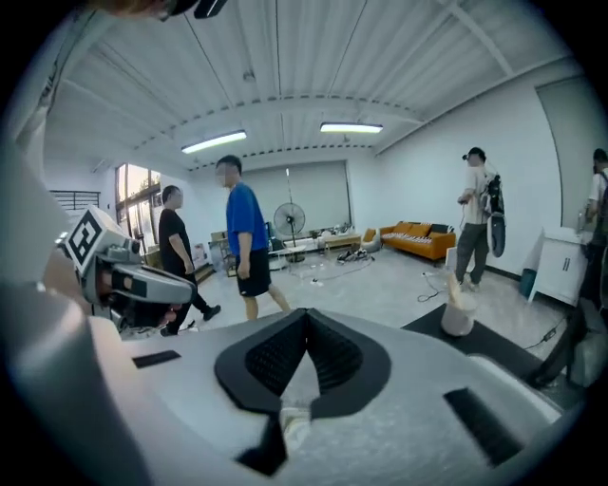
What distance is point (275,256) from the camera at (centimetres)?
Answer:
320.6 cm
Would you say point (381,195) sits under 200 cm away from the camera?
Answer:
no
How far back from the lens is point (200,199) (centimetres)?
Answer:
357.0 cm
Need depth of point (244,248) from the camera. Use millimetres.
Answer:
950 mm
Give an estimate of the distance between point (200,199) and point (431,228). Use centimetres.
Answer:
587.1 cm
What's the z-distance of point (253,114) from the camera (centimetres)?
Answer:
162.9 cm
